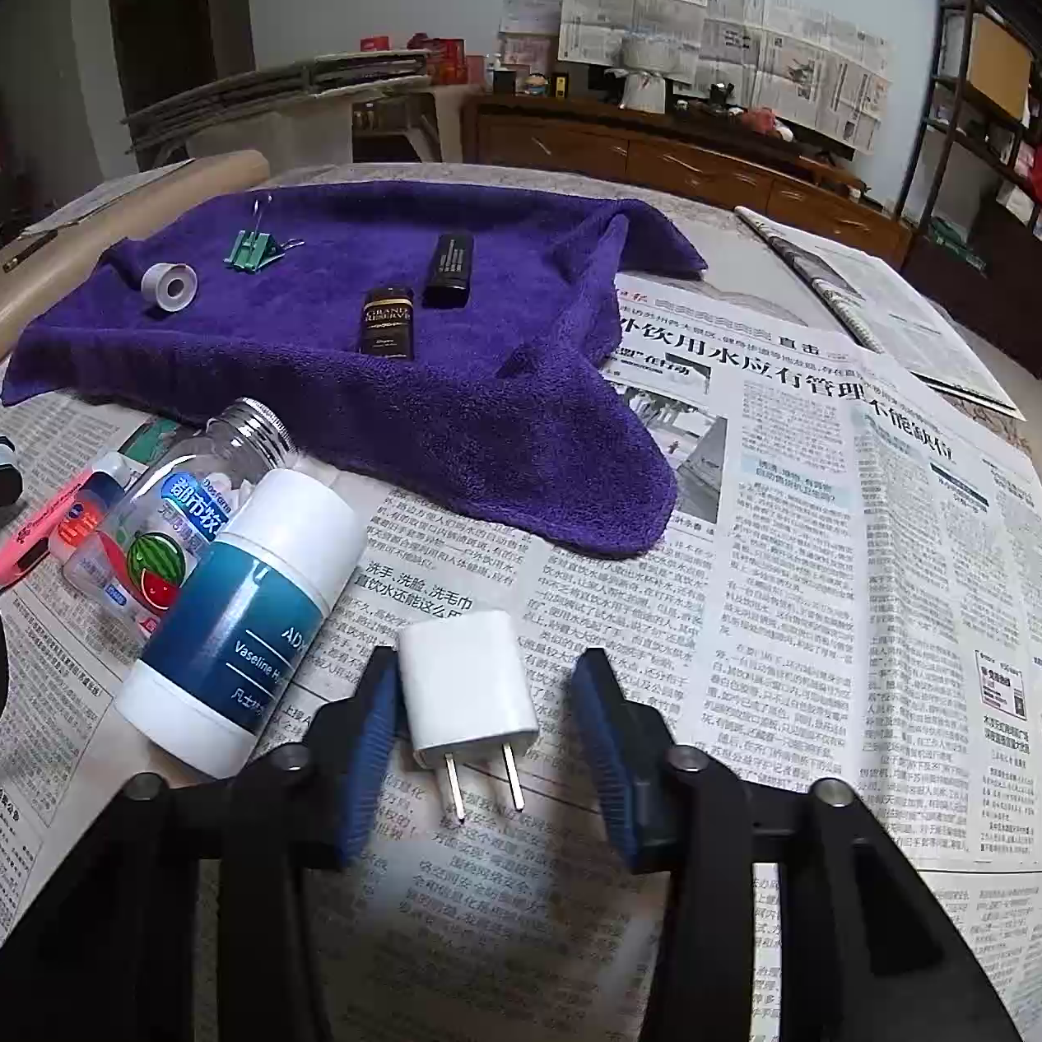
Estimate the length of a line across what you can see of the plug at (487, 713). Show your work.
Physical size ≈ 2.6 cm
Opposite edges: (410, 728), (532, 705)
Size in pixels = sqrt((532 - 410)^2 + (728 - 705)^2) = 124 px
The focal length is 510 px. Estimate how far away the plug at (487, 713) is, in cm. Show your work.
Distance from the camera = focal length * physical size / size in pixels = 510 * 2.6 / 124 = 10.7 cm
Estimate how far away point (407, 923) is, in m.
0.091
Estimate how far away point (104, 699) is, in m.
0.118
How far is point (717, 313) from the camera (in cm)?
24.3
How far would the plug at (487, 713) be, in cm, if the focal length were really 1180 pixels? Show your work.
Distance from the camera = focal length * physical size / size in pixels = 1180 * 2.6 / 124 = 24.7 cm
